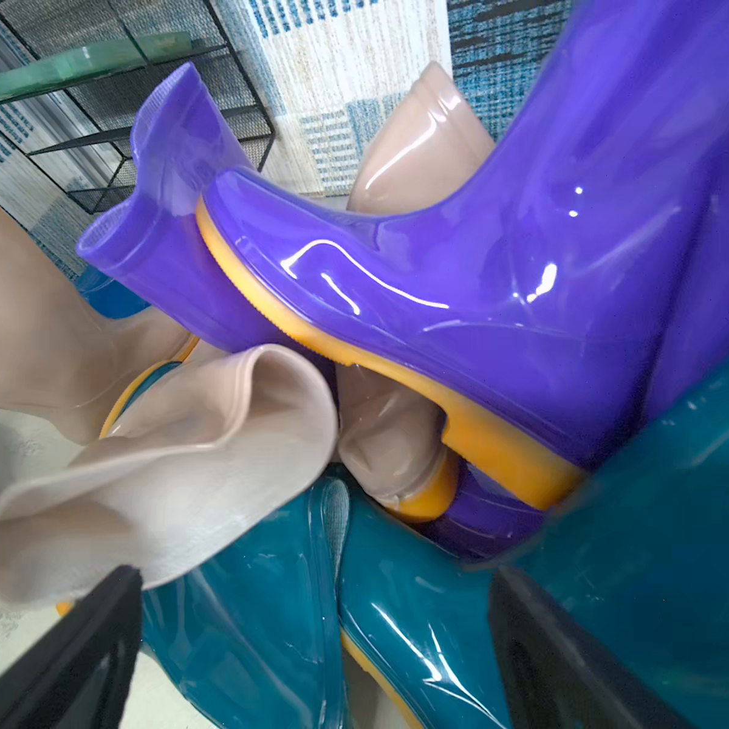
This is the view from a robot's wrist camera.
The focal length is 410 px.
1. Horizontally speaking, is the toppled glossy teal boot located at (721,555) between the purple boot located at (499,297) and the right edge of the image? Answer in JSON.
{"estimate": "yes"}
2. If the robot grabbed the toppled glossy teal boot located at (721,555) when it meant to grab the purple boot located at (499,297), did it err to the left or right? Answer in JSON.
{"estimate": "right"}
